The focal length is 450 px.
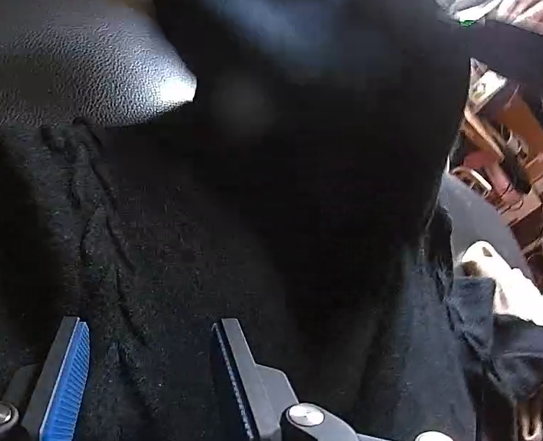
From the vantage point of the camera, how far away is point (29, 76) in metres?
0.168

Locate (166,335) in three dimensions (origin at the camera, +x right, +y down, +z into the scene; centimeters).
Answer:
(-3.5, 4.0, 14.5)

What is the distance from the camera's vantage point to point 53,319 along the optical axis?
0.390 feet

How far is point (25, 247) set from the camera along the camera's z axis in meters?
0.124

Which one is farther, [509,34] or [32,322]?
[509,34]

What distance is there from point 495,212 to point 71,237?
0.898 metres

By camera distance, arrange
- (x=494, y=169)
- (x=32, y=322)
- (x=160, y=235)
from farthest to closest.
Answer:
1. (x=494, y=169)
2. (x=160, y=235)
3. (x=32, y=322)

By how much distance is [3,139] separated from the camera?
134 millimetres

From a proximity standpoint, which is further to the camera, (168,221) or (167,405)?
(168,221)

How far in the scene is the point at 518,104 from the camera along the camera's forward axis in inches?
77.80

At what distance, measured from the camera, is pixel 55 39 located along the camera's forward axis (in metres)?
0.195

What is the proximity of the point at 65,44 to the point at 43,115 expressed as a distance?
0.062m

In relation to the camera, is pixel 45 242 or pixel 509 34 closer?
pixel 45 242

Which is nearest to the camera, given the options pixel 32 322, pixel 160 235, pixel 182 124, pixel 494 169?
pixel 32 322

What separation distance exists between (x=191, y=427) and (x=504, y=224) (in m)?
0.902

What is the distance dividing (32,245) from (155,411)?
66mm

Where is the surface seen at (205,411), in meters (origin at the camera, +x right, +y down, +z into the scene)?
(-0.019, 0.065, 0.140)

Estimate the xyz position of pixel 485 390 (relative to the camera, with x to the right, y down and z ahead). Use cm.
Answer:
(18.5, 13.5, 31.9)

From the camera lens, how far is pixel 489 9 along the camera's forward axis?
1401 mm

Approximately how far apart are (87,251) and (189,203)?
0.061 metres

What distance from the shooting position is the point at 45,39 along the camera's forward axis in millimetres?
190

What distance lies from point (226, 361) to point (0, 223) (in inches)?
3.40

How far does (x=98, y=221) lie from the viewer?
14.7cm
